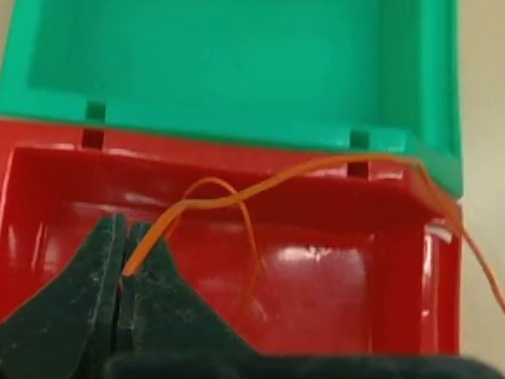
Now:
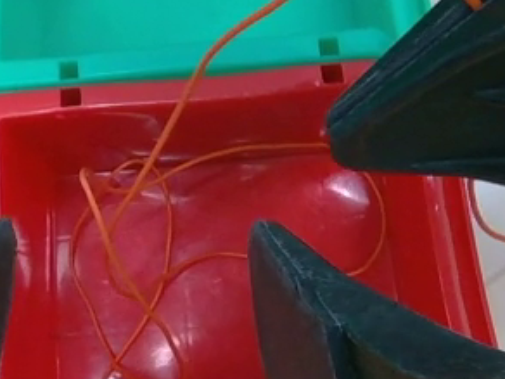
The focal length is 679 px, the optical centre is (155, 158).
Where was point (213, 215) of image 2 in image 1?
[204, 270]
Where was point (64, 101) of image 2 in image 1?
[86, 141]
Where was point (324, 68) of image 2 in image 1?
[351, 162]
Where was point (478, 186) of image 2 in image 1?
[468, 290]
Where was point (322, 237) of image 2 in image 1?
[307, 313]
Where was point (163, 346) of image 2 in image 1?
out of view
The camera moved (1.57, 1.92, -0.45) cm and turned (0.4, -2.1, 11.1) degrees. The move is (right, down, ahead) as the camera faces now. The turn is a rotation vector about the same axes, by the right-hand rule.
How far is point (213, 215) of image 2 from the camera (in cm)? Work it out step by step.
Same point in image 1: (204, 270)
Lens distortion: small
With the camera's turn undone = (204, 270) rotated by (-0.4, 2.1, -11.1) degrees = (250, 261)
Disparity in y = 261 - 215 = 46 px
Pixels from centre = 261 - 158 = 103 px
Depth = (focal length * move down - pixels from centre * move ahead) / disparity = (679 * 1.92 - 103 * (-0.45)) / 46 = (1303.68 - (-46.35)) / 46 = 1350.03 / 46 = 29.3 cm
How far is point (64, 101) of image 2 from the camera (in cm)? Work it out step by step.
Same point in image 1: (86, 141)
Lens distortion: small
With the camera's turn undone = (86, 141) rotated by (-0.4, 2.1, -11.1) degrees = (109, 157)
Disparity in y = 157 - 101 = 56 px
Pixels from centre = 157 - 158 = -1 px
Depth = (focal length * move down - pixels from centre * move ahead) / disparity = (679 * 1.92 - (-1) * (-0.45)) / 56 = (1303.68 - 0.45) / 56 = 1303.23 / 56 = 23.3 cm
